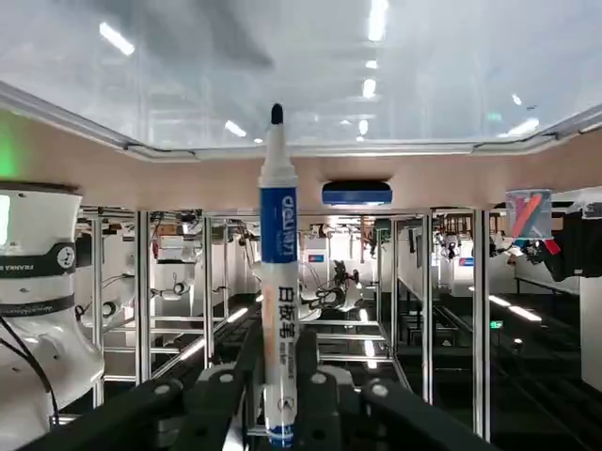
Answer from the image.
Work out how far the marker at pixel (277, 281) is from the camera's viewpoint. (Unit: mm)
It's roughly 130 millimetres from the lens.
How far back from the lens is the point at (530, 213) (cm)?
73.0 centimetres from the camera.
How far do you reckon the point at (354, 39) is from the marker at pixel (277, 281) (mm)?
The distance is about 85 millimetres.
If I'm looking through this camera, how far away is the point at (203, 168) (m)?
It's roughly 0.381 metres from the lens.
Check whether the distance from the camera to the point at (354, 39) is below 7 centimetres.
no
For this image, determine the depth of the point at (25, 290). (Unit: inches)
Looks like 22.9 inches.
